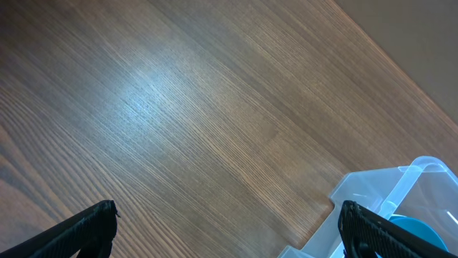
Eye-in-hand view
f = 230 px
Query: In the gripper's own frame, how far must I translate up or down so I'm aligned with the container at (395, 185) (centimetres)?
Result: Move 10.1 cm down.
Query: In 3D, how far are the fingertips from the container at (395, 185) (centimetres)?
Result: Something like 25.7 cm.
